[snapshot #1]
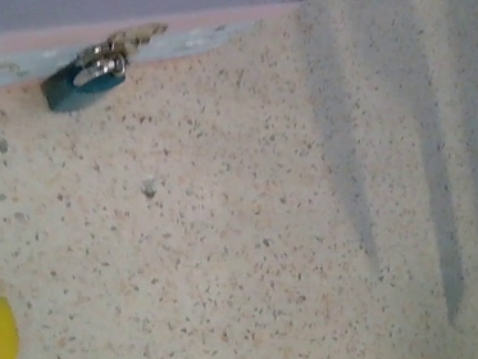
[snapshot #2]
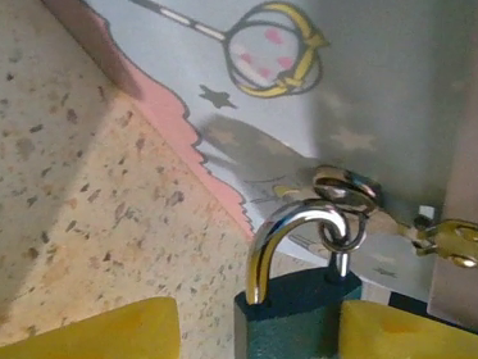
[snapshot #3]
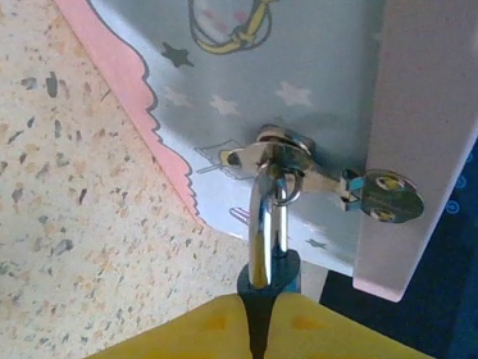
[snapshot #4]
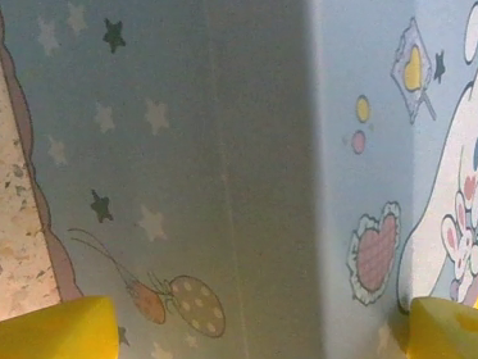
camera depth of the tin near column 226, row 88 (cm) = 6
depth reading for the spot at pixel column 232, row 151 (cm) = 6
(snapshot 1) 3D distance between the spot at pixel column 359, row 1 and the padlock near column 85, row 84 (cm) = 24
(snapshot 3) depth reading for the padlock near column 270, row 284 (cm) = 9
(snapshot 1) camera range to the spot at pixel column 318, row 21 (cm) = 32
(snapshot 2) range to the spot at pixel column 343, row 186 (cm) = 8
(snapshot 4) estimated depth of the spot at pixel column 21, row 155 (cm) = 11
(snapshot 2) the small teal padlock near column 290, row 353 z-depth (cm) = 9
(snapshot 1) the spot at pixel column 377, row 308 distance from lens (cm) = 31
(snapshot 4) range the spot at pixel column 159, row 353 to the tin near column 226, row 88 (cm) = 6
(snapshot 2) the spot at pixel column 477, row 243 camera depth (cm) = 8
